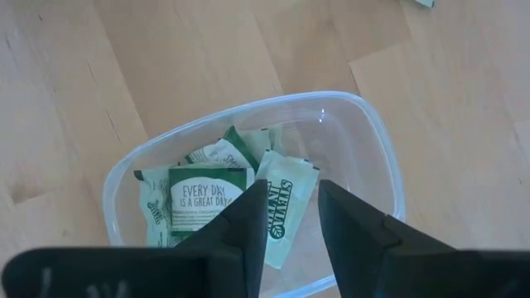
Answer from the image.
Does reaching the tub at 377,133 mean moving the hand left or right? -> Looks like right.
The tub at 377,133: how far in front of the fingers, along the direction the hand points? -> 35 mm or so.
